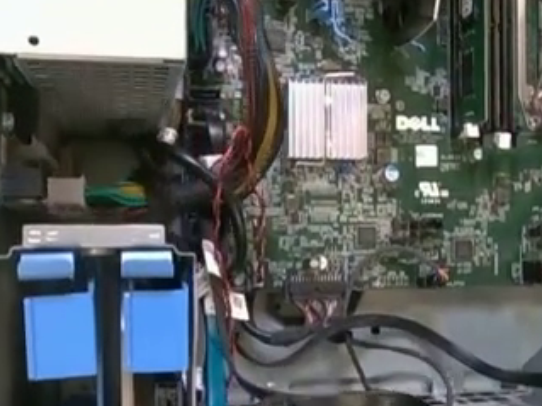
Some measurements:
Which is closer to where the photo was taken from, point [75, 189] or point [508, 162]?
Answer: Point [75, 189].
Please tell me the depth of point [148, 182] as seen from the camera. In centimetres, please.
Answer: Roughly 29.7 cm.
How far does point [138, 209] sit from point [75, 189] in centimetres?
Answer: Roughly 3.8 cm.
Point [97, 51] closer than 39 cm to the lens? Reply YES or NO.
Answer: YES.
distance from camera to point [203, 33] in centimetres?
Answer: Roughly 33.1 cm.
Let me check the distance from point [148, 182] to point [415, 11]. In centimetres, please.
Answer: Roughly 14.7 cm.
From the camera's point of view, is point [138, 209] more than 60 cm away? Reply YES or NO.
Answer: NO.
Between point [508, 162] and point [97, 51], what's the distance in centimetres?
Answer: Roughly 26.9 cm.
